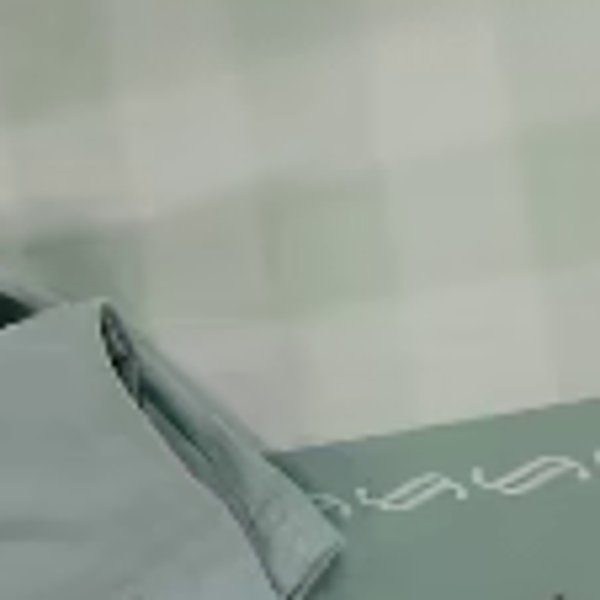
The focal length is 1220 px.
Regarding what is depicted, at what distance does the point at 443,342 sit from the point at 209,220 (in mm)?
83

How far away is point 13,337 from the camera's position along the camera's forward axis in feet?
1.306

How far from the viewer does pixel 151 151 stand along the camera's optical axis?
1.278ft

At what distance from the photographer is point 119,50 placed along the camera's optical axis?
15.50 inches

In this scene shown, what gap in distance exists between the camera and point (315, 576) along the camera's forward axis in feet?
1.206

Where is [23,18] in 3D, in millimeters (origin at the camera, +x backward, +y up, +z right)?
(-402, 90, -89)

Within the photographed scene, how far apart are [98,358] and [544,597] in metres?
0.157

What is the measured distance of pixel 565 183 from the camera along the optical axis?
0.357 metres

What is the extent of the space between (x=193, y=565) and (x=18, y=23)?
0.183 meters

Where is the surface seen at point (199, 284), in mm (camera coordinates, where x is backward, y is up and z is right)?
(-383, 5, -32)

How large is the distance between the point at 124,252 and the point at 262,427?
7.2 cm

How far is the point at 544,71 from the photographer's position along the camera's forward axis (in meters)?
0.361

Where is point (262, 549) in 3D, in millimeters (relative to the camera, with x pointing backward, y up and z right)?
(-372, -77, -12)

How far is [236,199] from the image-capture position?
38.2 centimetres

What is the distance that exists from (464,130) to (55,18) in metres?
0.137

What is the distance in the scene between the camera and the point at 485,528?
0.356 meters

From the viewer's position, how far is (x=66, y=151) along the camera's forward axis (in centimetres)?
39.7

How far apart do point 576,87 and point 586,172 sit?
0.082ft
